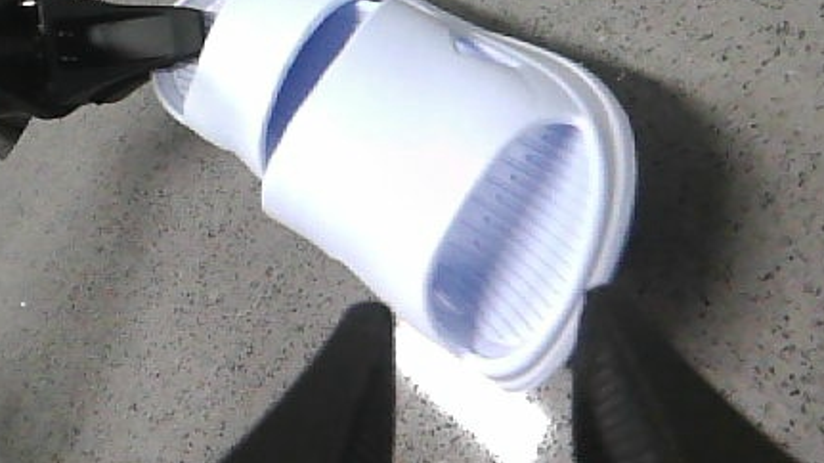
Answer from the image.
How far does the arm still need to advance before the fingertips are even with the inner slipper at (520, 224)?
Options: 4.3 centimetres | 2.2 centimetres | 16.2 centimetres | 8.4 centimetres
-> 16.2 centimetres
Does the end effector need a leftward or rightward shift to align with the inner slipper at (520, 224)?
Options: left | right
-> right
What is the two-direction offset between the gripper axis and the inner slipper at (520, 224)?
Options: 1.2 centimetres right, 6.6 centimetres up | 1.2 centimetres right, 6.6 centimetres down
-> 1.2 centimetres right, 6.6 centimetres down
